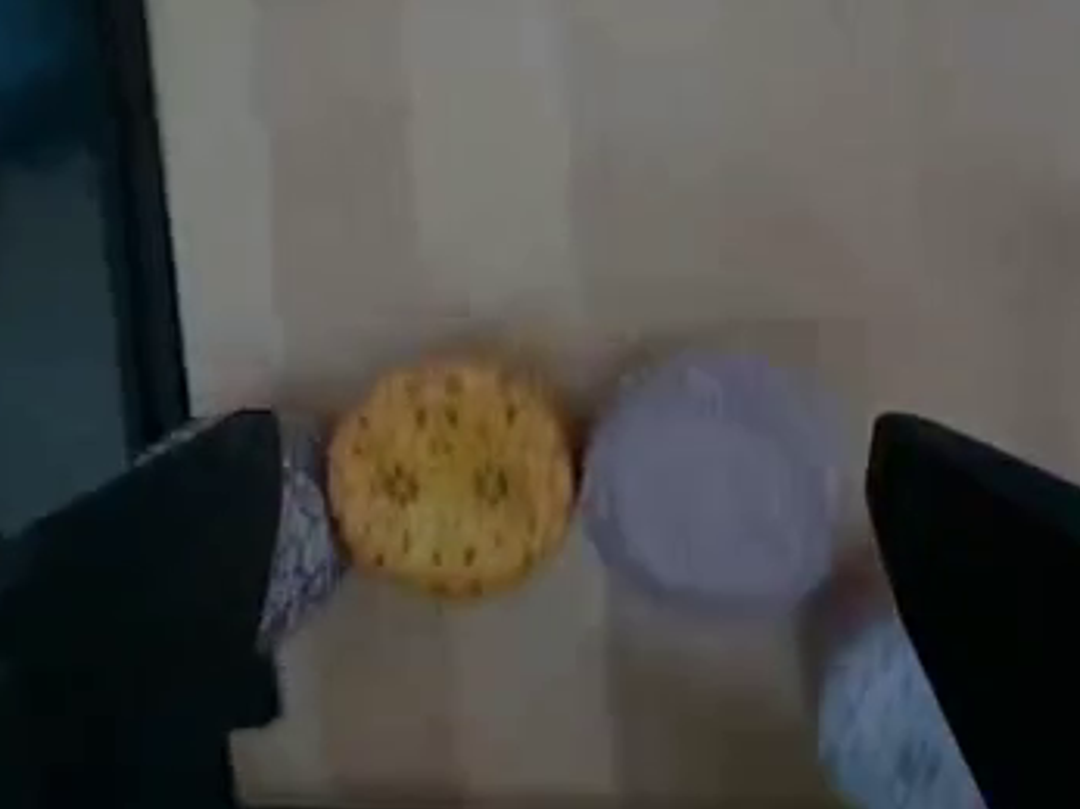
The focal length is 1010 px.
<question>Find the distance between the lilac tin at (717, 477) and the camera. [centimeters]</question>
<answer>~22.9 centimeters.</answer>
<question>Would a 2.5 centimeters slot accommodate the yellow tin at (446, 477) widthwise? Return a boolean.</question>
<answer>False</answer>
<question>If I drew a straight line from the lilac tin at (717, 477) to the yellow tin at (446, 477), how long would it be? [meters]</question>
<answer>~0.064 meters.</answer>
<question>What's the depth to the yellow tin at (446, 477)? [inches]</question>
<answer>~9.7 inches.</answer>
